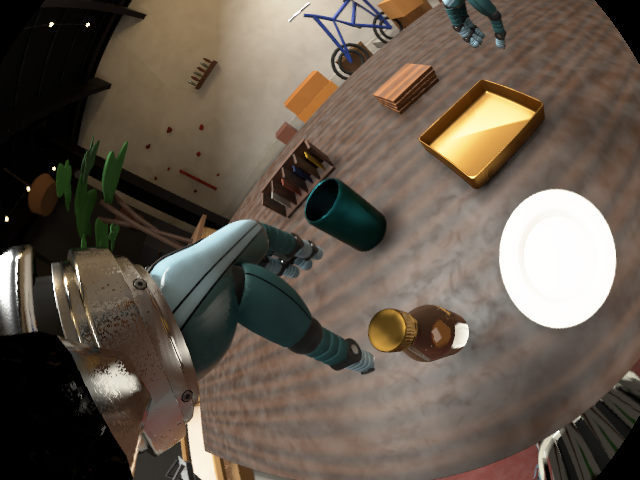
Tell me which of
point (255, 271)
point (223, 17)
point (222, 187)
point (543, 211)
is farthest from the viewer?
point (222, 187)

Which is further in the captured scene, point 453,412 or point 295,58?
point 295,58

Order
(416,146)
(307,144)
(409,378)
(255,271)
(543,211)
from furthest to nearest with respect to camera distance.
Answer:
(307,144), (416,146), (409,378), (543,211), (255,271)

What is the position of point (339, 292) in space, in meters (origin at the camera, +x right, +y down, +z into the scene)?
(0.039, 0.104, 0.427)

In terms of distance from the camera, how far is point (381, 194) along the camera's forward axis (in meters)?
0.441

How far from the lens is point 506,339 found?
182 millimetres

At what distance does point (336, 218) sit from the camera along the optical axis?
0.334m

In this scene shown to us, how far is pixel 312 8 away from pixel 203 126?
2.803 m

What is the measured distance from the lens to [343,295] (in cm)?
41.7

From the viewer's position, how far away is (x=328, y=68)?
9.793 feet

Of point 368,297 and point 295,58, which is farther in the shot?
point 295,58

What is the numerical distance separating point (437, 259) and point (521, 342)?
0.178 m

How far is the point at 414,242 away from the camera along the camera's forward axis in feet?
1.129

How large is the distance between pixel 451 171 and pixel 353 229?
0.209m

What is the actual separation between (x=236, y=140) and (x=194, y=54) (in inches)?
72.83

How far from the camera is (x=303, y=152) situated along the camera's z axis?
0.621m

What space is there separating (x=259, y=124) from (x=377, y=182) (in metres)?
3.794

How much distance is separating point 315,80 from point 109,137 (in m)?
4.123

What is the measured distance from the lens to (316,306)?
46.0cm

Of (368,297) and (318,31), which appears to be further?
(318,31)

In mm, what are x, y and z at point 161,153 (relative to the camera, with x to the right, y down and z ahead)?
(-3080, -1681, 3265)

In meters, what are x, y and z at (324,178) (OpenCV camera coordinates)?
(0.013, -0.179, 0.625)

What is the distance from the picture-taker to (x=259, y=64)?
8.884 ft
